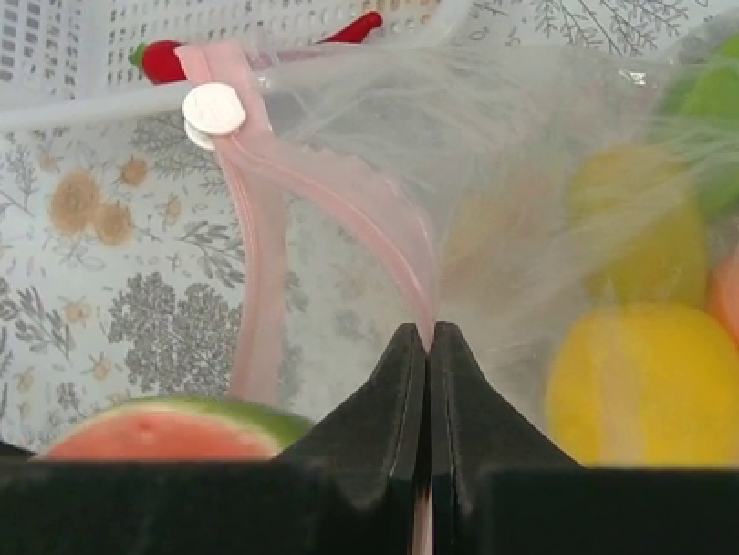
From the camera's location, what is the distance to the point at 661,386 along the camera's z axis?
253 mm

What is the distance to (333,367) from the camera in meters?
0.426

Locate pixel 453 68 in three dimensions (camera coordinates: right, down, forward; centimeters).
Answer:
(4.8, -12.0, 40.5)

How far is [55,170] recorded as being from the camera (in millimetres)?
536

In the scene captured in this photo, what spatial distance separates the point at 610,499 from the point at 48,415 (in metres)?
0.541

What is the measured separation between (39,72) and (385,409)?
46.9 cm

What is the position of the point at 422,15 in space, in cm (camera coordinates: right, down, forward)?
(3.2, -15.5, 41.8)

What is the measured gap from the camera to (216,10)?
484mm

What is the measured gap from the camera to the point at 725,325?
0.902ft

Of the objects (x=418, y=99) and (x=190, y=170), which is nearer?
(x=418, y=99)

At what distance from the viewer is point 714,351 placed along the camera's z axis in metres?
0.258

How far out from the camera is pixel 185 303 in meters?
0.475

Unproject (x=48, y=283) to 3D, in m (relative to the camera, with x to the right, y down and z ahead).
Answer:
(-0.226, 0.004, 0.528)

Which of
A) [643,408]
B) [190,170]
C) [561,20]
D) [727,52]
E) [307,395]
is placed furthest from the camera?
[190,170]

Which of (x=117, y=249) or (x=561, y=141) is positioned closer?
(x=561, y=141)

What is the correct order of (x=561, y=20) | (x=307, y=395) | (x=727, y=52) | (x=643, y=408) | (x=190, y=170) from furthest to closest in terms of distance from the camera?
(x=190, y=170) → (x=307, y=395) → (x=561, y=20) → (x=727, y=52) → (x=643, y=408)

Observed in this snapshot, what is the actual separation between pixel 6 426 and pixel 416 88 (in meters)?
0.374

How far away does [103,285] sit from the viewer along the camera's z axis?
0.506 meters

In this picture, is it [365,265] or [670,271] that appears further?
[365,265]

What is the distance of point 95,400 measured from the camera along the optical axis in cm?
49.9

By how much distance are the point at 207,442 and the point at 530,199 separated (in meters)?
0.245

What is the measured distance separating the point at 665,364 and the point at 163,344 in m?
0.329

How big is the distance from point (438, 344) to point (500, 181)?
0.255 metres
